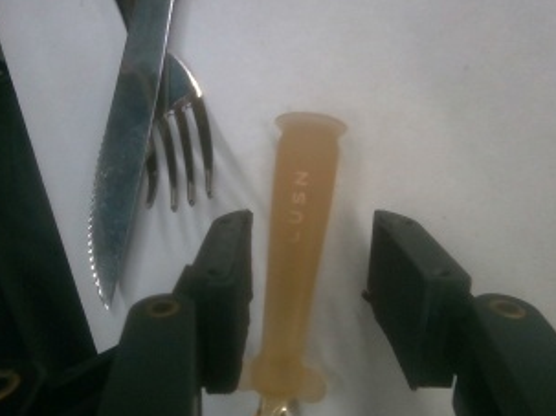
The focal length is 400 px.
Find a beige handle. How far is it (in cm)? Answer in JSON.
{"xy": [307, 149], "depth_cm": 11.3}
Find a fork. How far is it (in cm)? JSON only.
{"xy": [180, 99], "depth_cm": 13.4}
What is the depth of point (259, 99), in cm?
13.2
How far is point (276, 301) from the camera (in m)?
0.111
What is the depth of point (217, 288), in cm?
7.1
